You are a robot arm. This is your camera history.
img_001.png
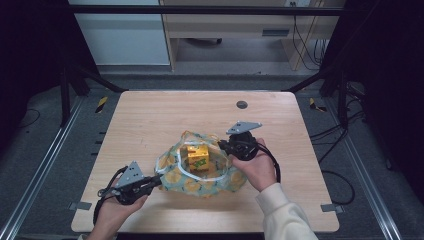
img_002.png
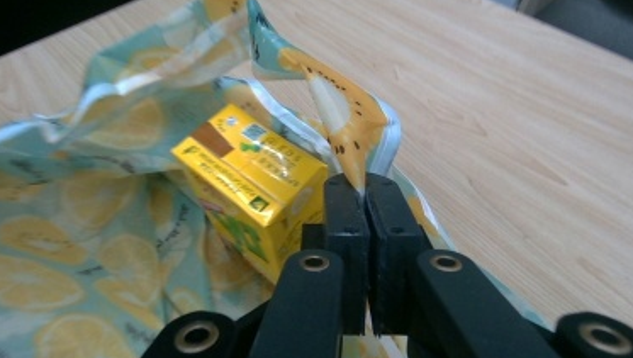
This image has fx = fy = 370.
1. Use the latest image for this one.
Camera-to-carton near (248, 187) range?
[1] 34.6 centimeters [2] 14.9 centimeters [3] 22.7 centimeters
[2] 14.9 centimeters
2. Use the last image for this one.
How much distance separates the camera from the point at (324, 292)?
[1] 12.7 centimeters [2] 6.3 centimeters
[2] 6.3 centimeters
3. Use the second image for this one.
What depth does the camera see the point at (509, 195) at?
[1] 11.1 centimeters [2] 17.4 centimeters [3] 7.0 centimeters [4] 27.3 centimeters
[4] 27.3 centimeters
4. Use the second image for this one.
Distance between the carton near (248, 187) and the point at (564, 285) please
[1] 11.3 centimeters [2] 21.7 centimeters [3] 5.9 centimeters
[2] 21.7 centimeters
